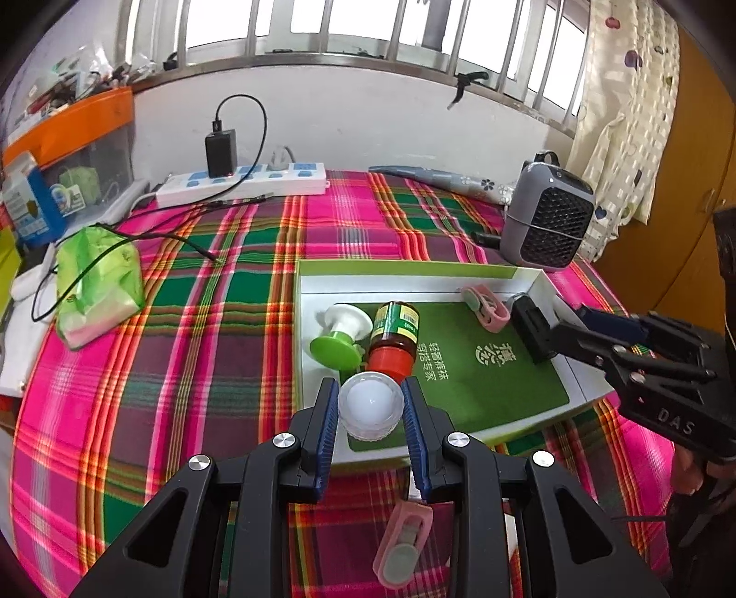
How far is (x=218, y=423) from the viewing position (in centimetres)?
14.7

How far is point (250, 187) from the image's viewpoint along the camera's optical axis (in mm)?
331

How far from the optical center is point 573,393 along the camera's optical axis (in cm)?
19.2

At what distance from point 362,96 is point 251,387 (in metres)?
0.547

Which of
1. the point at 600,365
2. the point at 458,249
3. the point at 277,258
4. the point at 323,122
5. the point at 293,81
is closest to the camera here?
the point at 600,365

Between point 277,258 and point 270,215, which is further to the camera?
point 270,215

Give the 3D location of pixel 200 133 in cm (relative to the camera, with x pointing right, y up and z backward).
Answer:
(-32.5, 35.0, -40.2)

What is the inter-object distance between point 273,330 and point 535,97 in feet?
2.706

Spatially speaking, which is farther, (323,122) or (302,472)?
(323,122)

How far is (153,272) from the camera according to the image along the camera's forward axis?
22.2 centimetres

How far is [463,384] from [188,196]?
398 mm

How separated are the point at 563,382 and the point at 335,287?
8.46 inches

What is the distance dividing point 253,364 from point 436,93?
60.8 cm

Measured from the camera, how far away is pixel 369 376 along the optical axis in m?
0.115

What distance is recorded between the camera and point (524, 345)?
222mm

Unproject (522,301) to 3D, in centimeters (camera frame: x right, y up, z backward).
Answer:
(14.2, 1.0, -23.2)

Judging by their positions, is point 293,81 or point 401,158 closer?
point 293,81

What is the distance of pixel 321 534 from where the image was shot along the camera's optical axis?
114 millimetres

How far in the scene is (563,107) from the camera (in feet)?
1.655

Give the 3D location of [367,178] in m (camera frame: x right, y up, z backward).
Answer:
(0.001, 0.220, -0.430)

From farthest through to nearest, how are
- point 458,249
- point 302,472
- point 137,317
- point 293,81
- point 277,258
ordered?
point 293,81 → point 458,249 → point 277,258 → point 137,317 → point 302,472

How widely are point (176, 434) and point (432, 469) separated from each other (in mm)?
155

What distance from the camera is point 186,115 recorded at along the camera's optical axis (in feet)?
1.190
